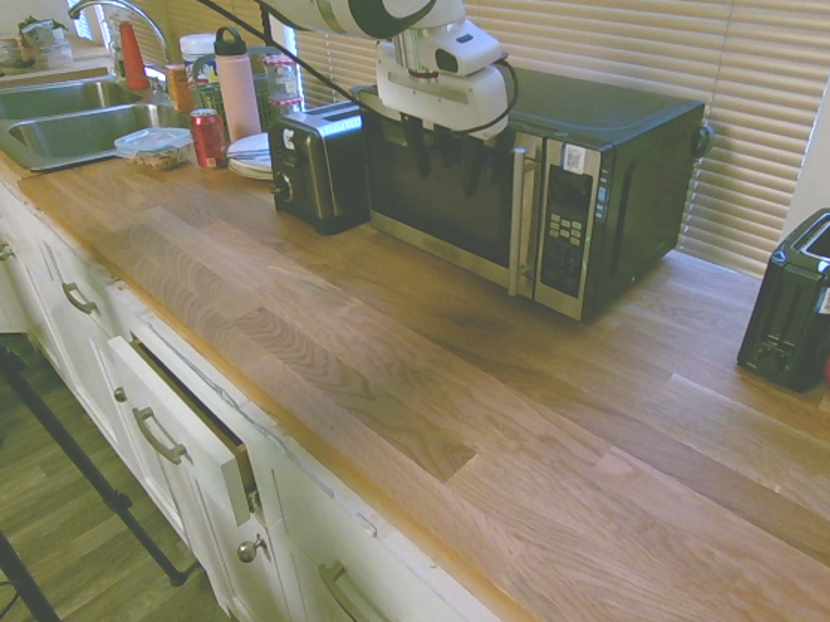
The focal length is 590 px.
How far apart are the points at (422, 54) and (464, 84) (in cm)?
5.7
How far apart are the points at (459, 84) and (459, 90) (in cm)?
1.9
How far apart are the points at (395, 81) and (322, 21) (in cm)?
16.5
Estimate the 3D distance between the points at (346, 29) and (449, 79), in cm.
12.9
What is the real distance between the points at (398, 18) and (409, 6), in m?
0.018
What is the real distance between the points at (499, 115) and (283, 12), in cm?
25.3
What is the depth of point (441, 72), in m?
0.661
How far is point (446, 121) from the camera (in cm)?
71.4
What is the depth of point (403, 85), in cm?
73.9
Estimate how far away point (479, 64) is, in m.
0.633
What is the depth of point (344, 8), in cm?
55.2
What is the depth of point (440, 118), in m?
0.719
